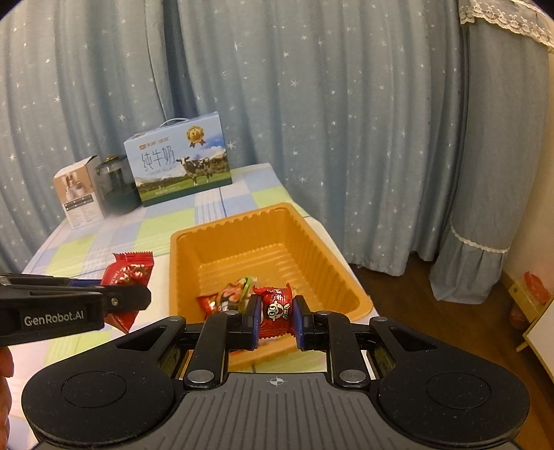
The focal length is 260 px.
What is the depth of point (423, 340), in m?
0.069
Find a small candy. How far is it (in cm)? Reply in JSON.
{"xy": [276, 324], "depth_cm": 13.3}
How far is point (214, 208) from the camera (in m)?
0.609
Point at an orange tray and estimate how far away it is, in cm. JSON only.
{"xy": [270, 244], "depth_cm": 46.4}
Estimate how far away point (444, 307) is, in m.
1.125
